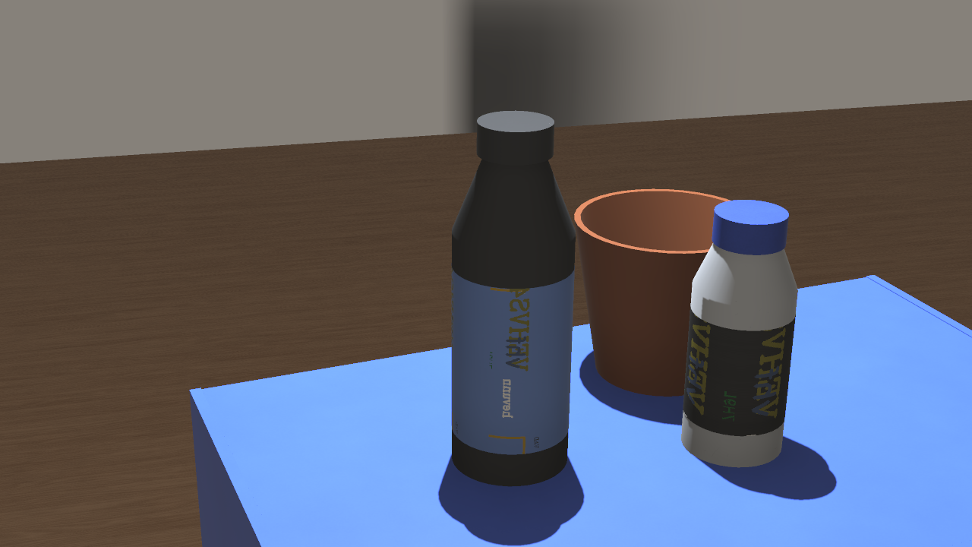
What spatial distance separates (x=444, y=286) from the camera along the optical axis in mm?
4121

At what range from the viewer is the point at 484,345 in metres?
0.537

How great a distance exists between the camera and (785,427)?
0.607 metres

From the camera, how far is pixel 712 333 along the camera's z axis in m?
0.557

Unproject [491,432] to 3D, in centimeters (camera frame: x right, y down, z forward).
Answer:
(0.2, 6.4, 55.1)

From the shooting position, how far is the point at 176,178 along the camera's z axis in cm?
504.6

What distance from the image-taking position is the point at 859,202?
487.2 cm

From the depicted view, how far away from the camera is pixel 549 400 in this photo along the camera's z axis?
0.549m

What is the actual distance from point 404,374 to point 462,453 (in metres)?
0.096

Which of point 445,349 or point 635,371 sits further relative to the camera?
point 445,349

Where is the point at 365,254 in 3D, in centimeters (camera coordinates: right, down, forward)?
(-38.6, -6.2, 436.3)

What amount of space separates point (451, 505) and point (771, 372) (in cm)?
14.2

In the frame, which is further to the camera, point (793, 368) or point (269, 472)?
point (793, 368)

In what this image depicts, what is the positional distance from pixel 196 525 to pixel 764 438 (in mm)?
2487

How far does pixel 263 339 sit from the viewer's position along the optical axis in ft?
12.337

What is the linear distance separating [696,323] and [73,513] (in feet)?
8.591

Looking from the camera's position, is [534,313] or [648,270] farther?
[648,270]
